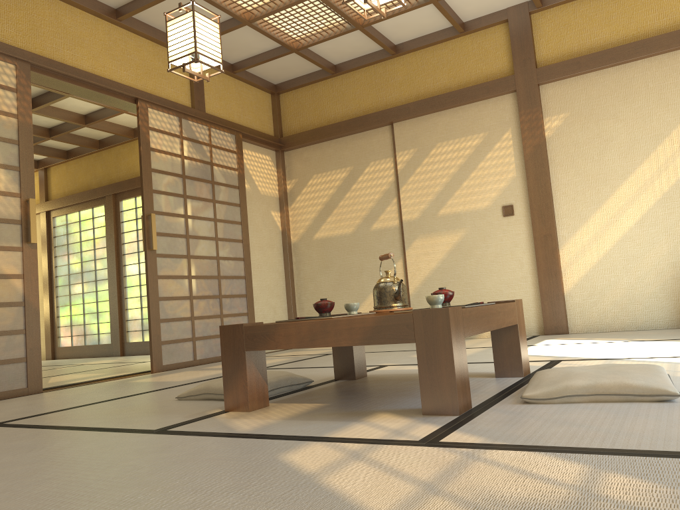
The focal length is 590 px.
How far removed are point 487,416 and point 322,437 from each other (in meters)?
0.53

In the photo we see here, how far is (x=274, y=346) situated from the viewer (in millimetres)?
2289

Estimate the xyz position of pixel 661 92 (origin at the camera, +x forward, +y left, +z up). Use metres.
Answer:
(4.81, -2.62, 1.33)

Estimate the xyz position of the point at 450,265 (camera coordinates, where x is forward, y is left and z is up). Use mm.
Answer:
(5673, -1065, -99)

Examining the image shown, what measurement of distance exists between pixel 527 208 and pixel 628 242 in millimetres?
881

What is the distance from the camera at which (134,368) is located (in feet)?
17.4

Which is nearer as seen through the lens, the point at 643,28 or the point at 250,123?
the point at 643,28

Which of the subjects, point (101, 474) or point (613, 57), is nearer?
point (101, 474)

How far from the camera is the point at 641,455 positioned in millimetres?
1289

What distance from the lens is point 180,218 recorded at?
5.16 meters

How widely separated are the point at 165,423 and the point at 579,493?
5.30ft

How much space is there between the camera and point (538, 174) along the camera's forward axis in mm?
5204

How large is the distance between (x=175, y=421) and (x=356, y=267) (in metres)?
4.07

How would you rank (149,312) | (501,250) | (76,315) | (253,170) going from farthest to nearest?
(76,315)
(253,170)
(501,250)
(149,312)

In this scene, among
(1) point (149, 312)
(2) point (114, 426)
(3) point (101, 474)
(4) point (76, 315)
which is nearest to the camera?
(3) point (101, 474)

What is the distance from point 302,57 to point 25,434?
456 centimetres

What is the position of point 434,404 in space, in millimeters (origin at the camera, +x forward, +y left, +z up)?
(1947, -313, -493)

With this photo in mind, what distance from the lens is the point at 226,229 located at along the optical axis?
5.67m

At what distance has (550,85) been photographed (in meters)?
5.25

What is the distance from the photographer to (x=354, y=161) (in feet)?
20.6

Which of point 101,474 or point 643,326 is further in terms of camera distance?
point 643,326

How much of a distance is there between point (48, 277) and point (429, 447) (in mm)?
8610

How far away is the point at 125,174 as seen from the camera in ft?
26.5
